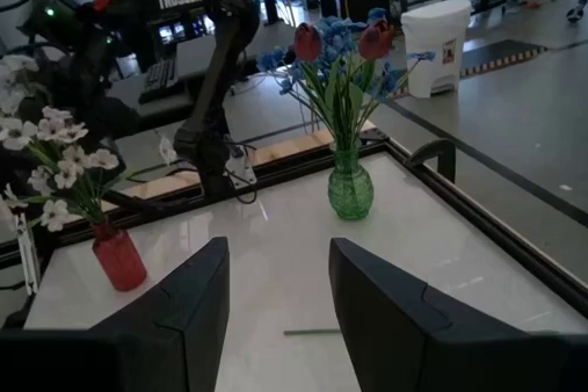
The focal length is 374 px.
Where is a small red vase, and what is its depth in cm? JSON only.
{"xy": [119, 257], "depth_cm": 59.2}
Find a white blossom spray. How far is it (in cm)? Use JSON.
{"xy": [34, 141], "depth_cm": 45.4}
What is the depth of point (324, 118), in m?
0.550
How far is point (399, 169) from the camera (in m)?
0.724
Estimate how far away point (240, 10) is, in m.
0.659
